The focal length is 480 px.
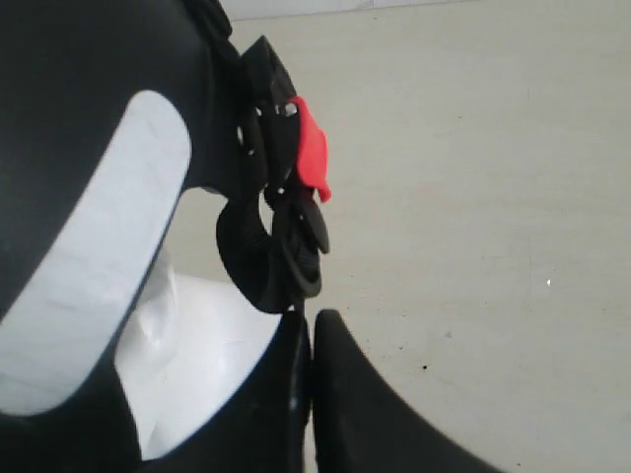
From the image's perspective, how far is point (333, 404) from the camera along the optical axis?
0.253 ft

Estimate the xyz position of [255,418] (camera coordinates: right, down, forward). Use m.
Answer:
(-0.009, 0.030, 0.072)

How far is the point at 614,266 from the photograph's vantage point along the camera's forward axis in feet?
1.190

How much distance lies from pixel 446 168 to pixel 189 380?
0.273m

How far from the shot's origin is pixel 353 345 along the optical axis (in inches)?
3.83

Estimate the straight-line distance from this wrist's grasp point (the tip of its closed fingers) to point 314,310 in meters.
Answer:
0.280

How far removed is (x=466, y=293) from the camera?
37.7cm

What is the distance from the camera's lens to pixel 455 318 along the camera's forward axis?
37.0 centimetres

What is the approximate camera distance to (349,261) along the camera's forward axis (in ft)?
1.345

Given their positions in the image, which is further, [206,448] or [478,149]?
[478,149]

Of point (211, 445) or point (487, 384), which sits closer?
point (211, 445)

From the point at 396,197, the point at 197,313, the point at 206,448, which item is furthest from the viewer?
the point at 396,197

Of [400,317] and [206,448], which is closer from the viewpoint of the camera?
[206,448]

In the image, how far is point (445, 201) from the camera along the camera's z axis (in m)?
0.417

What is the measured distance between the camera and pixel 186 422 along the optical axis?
0.302m

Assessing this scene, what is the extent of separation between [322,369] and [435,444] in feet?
0.096

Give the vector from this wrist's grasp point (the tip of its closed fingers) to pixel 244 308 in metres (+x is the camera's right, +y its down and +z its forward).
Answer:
(-0.050, 0.035, 0.230)

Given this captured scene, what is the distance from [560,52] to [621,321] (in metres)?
0.256

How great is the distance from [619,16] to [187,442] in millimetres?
550

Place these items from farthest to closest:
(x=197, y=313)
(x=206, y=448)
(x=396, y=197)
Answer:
(x=396, y=197) > (x=197, y=313) > (x=206, y=448)

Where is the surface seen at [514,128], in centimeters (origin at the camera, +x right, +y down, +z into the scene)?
(17.8, -7.7, 43.4)

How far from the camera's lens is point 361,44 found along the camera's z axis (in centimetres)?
52.1

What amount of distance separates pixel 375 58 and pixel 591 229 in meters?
0.264

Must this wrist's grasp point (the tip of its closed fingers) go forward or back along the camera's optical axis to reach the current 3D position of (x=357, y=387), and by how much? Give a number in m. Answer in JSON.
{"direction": "back", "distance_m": 0.039}

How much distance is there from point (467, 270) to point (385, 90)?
0.667 feet

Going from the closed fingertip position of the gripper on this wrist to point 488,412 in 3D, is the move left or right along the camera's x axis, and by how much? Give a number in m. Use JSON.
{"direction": "right", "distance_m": 0.121}

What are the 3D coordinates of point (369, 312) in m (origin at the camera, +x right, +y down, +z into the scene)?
(0.044, 0.077, 0.387)
